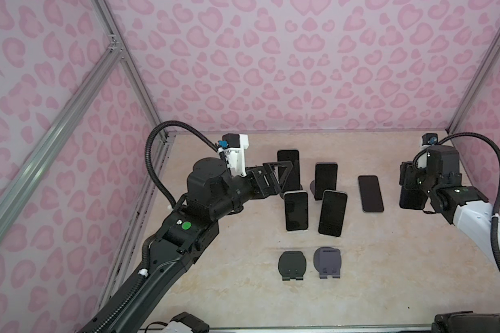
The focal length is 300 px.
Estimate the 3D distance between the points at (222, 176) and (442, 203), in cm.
43.9
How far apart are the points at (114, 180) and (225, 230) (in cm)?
38.2
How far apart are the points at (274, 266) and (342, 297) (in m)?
0.208
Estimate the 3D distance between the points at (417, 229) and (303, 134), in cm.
54.6
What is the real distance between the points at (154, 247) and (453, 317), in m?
0.616
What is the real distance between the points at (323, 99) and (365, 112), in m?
0.183
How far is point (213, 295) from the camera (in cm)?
83.4
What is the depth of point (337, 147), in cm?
118.7
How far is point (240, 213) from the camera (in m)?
0.630
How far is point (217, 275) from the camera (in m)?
0.869
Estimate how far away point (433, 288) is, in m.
0.846
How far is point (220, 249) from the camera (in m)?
0.915
